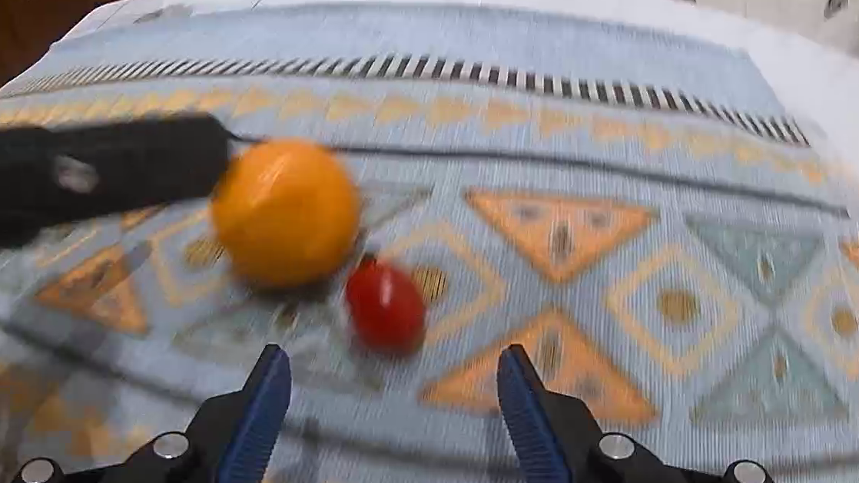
**Question:** need distance the patterned cloth at (611, 200) to the small red cherry tomato at (384, 300)
a. 13in
b. 7in
c. 4in
d. 22in
**Answer:** c

**Question:** Identify whichever of the orange at (286, 203) and the patterned cloth at (611, 200) lies farther from the camera.
a. the patterned cloth
b. the orange
**Answer:** a

**Question:** the small red cherry tomato at (384, 300) how wide
Give it in inches. Roughly is fine.
**Answer:** 1in

**Question:** check: width of the orange at (286, 203) < 1.4in?
a. Yes
b. No
**Answer:** b

**Question:** Depth estimate for the small red cherry tomato at (384, 300), please.
a. 6in
b. 10in
**Answer:** a

